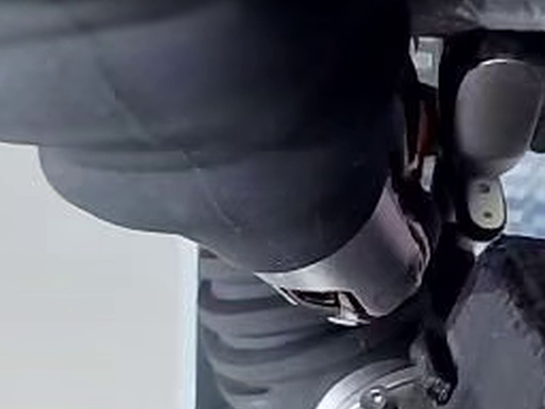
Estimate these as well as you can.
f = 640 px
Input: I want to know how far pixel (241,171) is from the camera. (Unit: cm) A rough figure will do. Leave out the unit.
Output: 7
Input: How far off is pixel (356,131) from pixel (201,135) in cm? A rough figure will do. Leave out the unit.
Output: 2
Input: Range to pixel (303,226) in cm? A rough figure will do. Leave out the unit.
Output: 8
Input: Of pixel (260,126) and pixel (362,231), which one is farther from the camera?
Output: pixel (362,231)
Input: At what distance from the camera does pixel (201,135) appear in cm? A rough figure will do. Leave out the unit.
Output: 7
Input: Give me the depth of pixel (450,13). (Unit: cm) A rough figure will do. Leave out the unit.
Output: 7
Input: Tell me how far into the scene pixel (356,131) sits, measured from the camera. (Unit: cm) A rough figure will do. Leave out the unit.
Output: 8
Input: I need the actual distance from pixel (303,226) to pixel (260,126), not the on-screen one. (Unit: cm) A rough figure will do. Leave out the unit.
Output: 2
